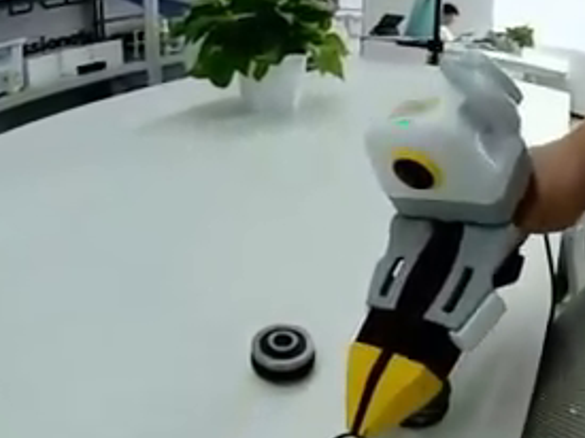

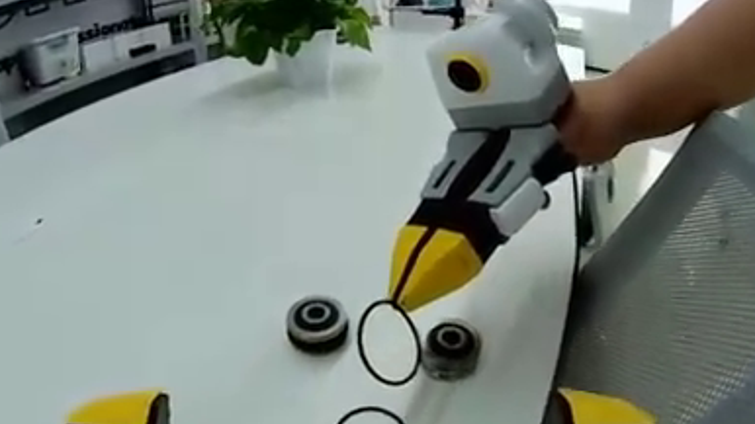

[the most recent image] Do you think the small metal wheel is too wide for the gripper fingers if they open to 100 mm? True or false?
False
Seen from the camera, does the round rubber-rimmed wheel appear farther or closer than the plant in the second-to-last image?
Closer
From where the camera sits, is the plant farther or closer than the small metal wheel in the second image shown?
Farther
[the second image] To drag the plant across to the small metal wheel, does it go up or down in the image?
Down
